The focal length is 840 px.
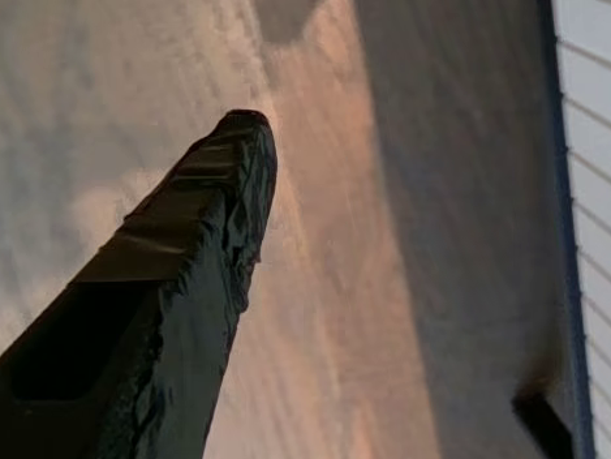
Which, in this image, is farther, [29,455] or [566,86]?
[566,86]

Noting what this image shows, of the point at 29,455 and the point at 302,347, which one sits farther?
the point at 302,347

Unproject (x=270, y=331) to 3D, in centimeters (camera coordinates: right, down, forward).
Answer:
(-1.6, 5.2, 44.8)

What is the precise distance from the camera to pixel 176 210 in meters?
0.11

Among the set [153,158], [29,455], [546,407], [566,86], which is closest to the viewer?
[29,455]

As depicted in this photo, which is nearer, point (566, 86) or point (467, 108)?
point (566, 86)

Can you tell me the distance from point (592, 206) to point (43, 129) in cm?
23.5

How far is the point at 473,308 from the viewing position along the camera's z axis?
18.35 inches

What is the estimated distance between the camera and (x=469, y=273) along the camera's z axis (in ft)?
1.50

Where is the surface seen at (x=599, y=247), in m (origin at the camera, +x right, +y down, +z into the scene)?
(0.106, 0.007, 0.293)

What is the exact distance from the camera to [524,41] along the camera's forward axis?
1.351ft

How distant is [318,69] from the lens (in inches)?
15.79

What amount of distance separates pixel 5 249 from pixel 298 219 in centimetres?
12.6

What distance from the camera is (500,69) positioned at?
416mm

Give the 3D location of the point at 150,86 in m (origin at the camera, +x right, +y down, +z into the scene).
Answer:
(-0.065, -0.063, 0.393)

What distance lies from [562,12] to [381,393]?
264mm

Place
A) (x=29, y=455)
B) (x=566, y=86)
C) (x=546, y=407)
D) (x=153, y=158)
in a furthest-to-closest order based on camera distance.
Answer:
(x=546, y=407) > (x=153, y=158) > (x=566, y=86) > (x=29, y=455)

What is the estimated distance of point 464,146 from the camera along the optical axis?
42.8 cm

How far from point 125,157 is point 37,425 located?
0.33 meters

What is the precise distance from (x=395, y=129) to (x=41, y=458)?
0.35 m

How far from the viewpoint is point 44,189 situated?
1.319 ft

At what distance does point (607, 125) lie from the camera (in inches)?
10.28

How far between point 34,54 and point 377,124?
0.15 m
